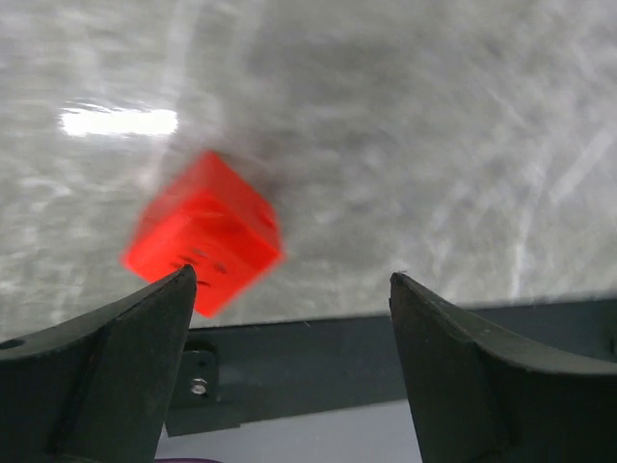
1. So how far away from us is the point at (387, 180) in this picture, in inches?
10.0 inches.
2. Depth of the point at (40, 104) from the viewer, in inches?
7.6 inches or so.
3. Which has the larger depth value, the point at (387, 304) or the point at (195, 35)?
It's the point at (387, 304).
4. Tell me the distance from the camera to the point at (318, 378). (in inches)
Approximately 13.5 inches.
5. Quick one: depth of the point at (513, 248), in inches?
Looks like 12.1 inches.
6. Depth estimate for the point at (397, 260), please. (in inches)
The depth is 11.5 inches.
